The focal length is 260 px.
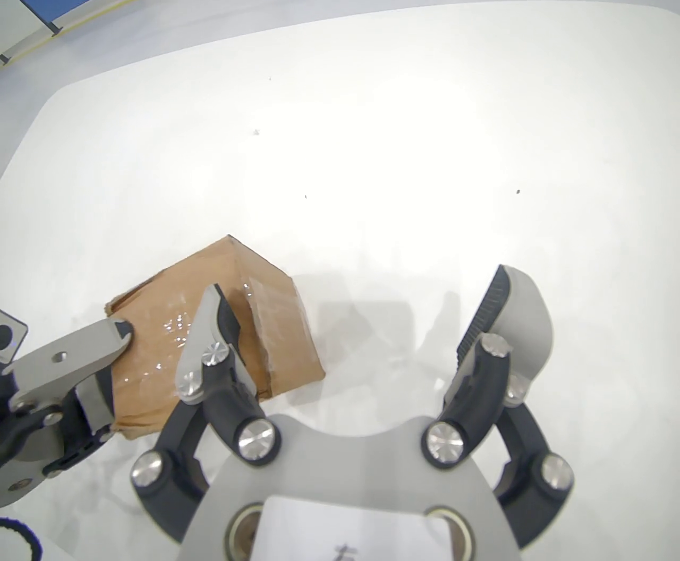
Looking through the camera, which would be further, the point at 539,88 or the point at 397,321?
the point at 539,88

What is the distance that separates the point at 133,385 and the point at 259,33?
0.42m

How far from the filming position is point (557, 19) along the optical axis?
0.23 meters

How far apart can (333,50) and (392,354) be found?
0.33m

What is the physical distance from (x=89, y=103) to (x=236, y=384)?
0.58 m

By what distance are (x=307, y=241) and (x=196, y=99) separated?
26.4cm

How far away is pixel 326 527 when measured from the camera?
0.04 m

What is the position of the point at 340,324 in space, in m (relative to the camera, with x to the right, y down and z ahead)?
(-0.005, 0.037, 0.185)

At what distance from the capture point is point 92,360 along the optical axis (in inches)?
4.23

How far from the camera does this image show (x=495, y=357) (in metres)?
0.08

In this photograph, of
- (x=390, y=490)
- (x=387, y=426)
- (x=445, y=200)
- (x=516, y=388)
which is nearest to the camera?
(x=390, y=490)

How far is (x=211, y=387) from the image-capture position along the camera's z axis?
0.07 meters

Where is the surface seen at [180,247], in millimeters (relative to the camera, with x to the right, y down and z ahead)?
(-159, -23, 237)

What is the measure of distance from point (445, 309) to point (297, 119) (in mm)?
230

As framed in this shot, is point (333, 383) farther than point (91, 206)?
No

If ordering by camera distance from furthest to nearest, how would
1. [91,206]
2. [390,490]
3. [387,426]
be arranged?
[91,206] > [387,426] > [390,490]

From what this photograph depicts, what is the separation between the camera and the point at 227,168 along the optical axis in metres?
0.26

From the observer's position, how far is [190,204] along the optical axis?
25.0 cm

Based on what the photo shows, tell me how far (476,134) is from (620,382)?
0.654 feet

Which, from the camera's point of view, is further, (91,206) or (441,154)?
(91,206)

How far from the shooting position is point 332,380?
0.17m

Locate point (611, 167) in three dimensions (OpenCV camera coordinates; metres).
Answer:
(0.195, -0.078, 0.181)

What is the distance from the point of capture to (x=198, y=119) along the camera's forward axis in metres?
0.29
